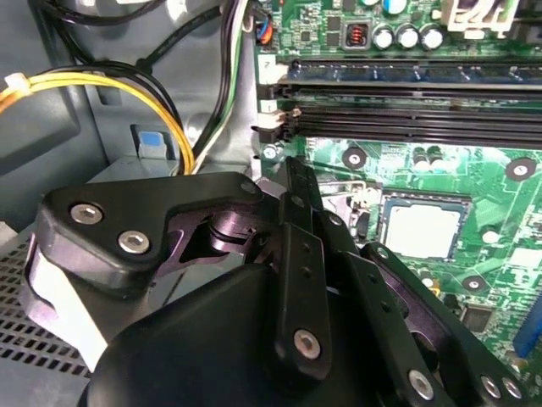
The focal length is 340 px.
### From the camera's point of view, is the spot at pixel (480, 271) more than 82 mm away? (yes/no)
Yes.

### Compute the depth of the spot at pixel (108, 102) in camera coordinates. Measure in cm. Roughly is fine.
20 cm.

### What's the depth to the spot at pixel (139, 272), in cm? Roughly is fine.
7 cm.

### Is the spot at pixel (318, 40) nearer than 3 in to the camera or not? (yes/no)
No.

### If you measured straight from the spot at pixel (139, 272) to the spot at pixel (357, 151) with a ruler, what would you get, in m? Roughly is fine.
0.13 m.

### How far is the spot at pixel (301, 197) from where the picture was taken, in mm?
129 mm.

